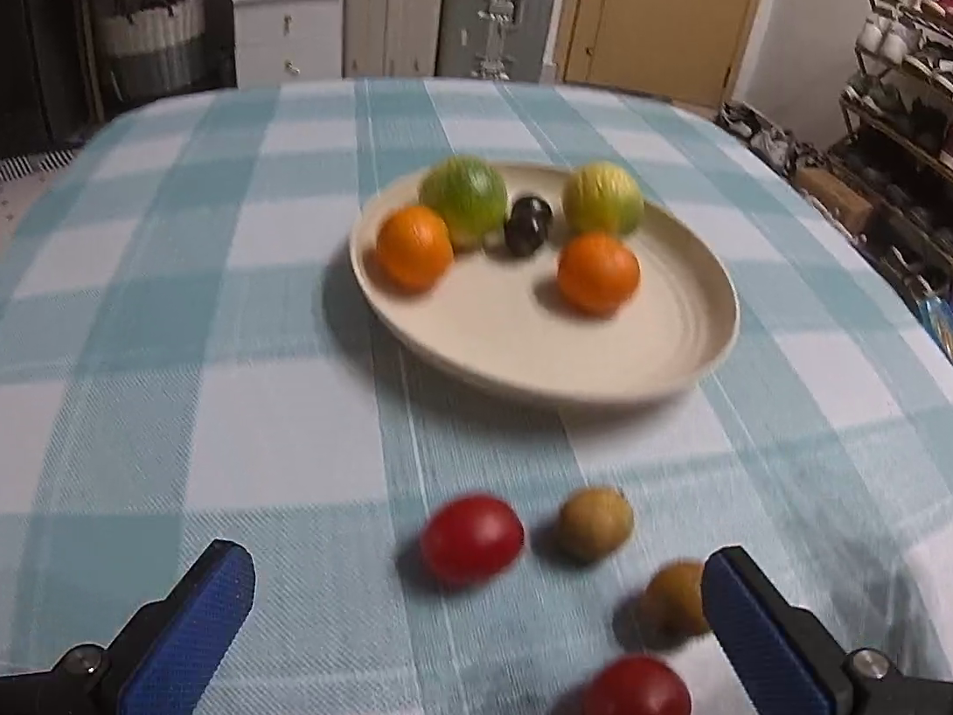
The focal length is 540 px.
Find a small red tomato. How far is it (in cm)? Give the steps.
Pixel: (474, 535)
Endpoints: (425, 561), (516, 516)
Span in the image = sqrt((516 - 425)**2 + (561 - 516)**2) = 102 px
Real span ~ 3.3 cm
Depth = focal length * real span / span in the image = 540 * 3.3 / 102 = 17.5 cm
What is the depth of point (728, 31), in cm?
198.1
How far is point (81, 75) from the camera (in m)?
1.214
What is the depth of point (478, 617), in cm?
17.5
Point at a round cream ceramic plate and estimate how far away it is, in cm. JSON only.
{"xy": [498, 325], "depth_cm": 27.1}
